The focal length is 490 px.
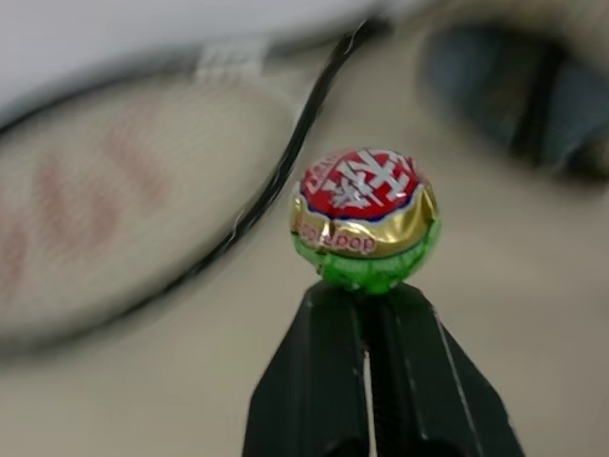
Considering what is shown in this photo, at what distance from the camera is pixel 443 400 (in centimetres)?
6.1

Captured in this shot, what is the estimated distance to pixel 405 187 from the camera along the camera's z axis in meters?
0.083

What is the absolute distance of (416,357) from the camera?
6.8 centimetres

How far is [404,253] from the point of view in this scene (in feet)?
0.261

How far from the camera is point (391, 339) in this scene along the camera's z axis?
0.237ft

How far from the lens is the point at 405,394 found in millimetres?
62

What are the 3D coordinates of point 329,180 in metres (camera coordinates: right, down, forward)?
(0.004, -0.008, 0.085)

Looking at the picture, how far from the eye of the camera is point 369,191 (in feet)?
0.268

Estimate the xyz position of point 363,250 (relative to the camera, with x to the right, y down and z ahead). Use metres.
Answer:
(0.009, 0.004, 0.079)

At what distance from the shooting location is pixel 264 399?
65mm

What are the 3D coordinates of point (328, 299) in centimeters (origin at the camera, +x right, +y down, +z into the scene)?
(0.4, 1.2, 8.3)

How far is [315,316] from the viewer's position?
3.07 inches
